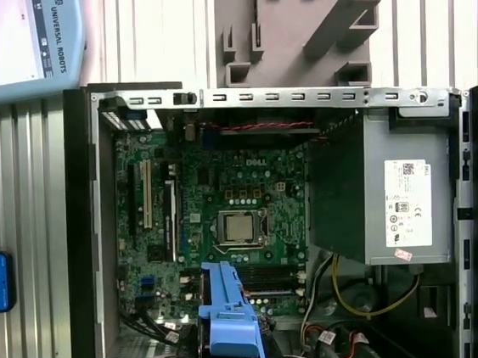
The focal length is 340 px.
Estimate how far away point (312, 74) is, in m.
0.446
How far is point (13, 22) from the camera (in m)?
0.408
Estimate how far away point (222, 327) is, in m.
0.123
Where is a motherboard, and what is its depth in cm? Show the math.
Pixel: (198, 203)
Endpoints: (117, 224), (306, 224)
Apparent size = 306 − 117 = 189 px
True size ≈ 24.4 cm
Distance = focal length × true size ÷ apparent size = 340 × 24.4 ÷ 189 = 43.9 cm
